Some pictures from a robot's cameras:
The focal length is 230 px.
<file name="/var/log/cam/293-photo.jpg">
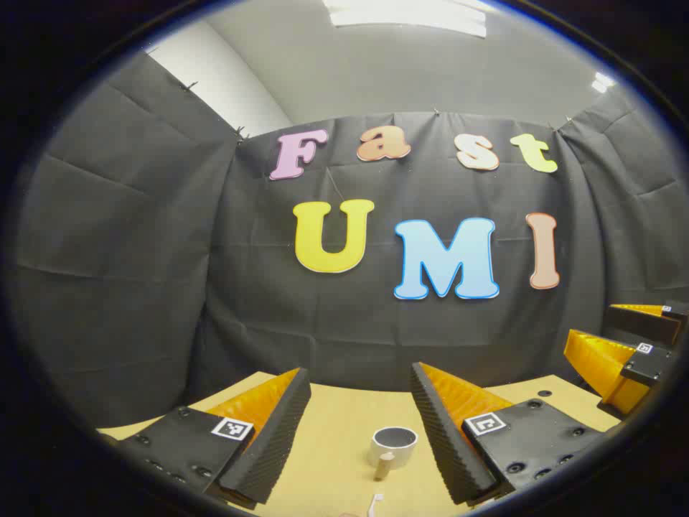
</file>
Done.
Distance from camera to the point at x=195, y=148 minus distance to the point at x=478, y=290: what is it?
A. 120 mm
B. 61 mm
A.
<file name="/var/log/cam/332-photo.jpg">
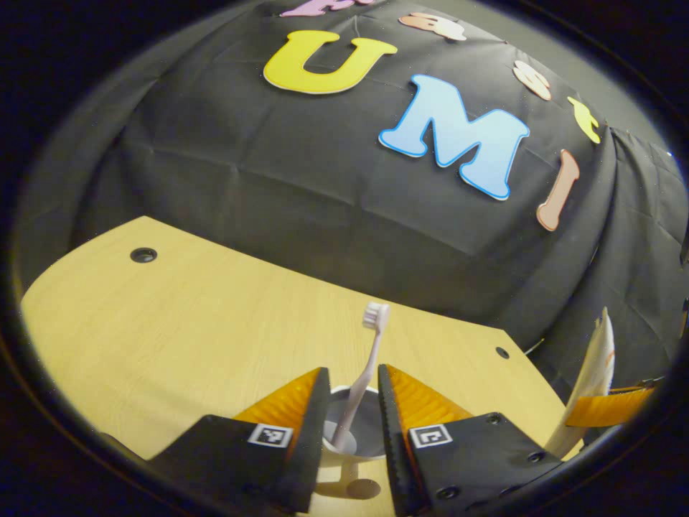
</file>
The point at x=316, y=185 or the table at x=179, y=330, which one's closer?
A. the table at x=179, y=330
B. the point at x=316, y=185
A.
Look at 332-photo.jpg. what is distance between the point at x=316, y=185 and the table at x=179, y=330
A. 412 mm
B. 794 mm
A.
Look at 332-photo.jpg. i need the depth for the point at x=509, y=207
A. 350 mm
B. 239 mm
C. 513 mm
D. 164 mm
C.
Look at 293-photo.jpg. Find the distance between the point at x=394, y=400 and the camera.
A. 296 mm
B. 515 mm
B.
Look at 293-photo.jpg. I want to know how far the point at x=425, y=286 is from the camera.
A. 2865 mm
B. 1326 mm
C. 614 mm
C.
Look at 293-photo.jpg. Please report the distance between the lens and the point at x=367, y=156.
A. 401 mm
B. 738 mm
B.
